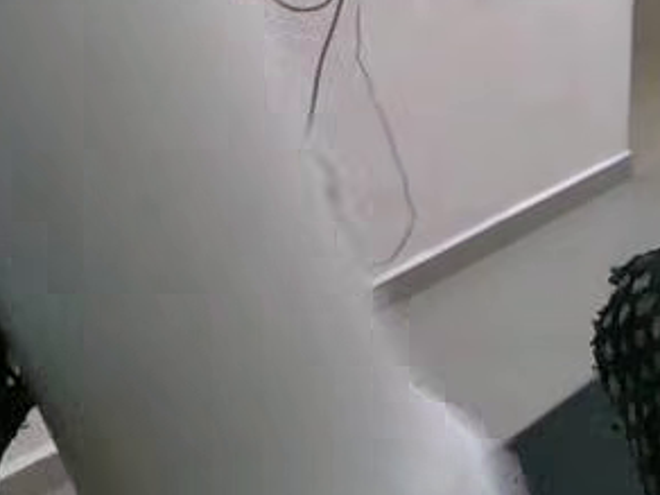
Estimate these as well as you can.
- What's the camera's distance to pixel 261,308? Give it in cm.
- 8.5 centimetres
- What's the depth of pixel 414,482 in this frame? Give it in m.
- 0.092 metres
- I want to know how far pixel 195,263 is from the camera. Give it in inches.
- 3.2 inches
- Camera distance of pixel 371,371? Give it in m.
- 0.093 metres
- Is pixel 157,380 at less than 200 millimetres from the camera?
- yes
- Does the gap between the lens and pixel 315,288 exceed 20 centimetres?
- no
